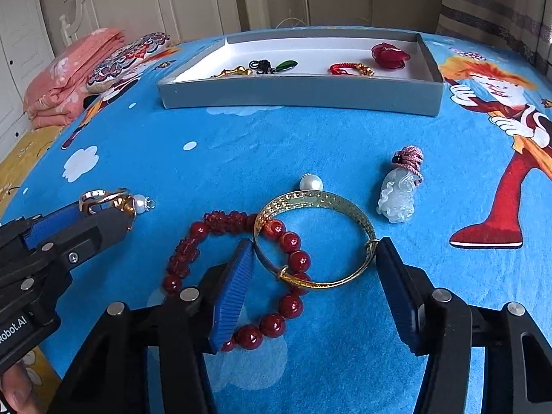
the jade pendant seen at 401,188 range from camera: 0.144 m
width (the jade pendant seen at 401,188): 0.020 m
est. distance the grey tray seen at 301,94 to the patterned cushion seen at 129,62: 0.804 m
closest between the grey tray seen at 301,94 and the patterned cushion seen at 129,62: the grey tray
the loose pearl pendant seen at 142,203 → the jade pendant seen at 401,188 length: 0.173 m
